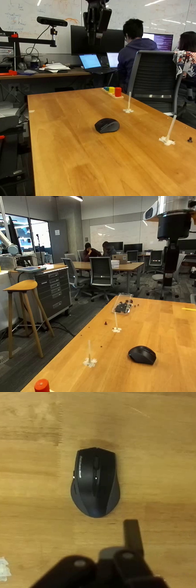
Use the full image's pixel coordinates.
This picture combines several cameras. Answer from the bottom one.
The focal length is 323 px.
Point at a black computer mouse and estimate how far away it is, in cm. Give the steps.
Location: (94, 485)
Opposite edges: (95, 447), (95, 517)
Apparent size = 517 - 447 = 70 px
Real size ≈ 10.3 cm
Distance from the camera = focal length * real size / apparent size = 323 * 10.3 / 70 = 47.5 cm
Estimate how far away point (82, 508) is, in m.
0.478
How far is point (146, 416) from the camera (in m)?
0.447
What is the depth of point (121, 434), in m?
0.454
